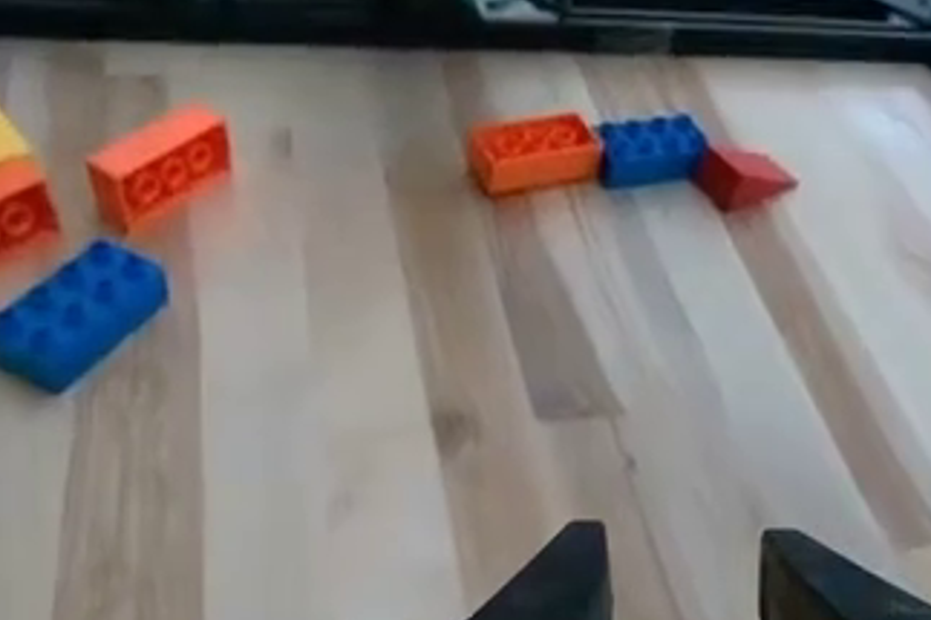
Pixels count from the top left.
[INFO] fingertip distance (the blue block at pixel (x=79, y=312)): 33.3 centimeters.
